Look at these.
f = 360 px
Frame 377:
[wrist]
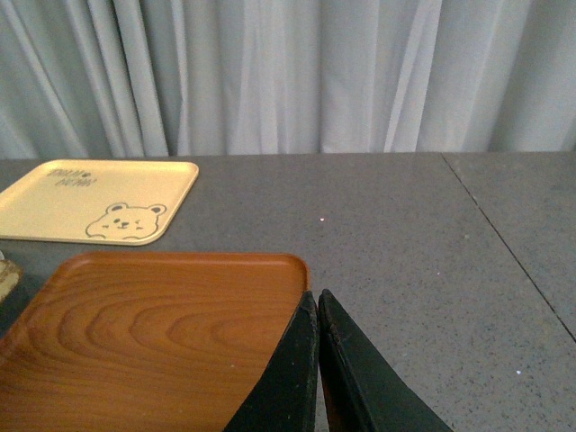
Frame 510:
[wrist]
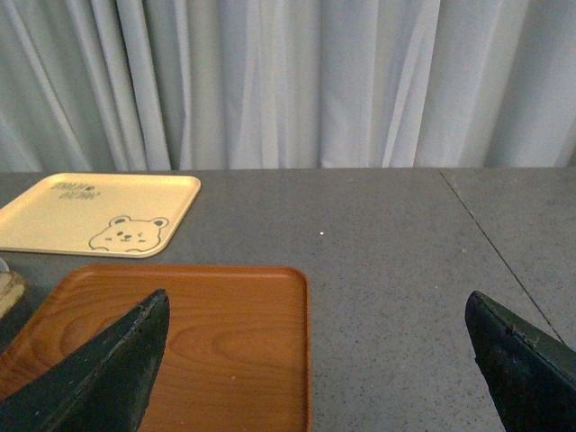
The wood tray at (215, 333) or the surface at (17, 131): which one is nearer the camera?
The wood tray at (215, 333)
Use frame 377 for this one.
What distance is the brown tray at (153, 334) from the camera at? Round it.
36 centimetres
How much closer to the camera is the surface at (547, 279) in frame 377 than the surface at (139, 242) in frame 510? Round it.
10 centimetres
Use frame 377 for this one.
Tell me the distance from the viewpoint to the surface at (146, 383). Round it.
32 centimetres
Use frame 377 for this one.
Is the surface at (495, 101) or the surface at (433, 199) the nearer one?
The surface at (433, 199)
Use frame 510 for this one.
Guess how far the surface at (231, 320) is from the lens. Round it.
39 centimetres
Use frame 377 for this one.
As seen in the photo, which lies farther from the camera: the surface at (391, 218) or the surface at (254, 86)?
The surface at (254, 86)
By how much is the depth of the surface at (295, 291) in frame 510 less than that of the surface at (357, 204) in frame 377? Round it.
12 centimetres
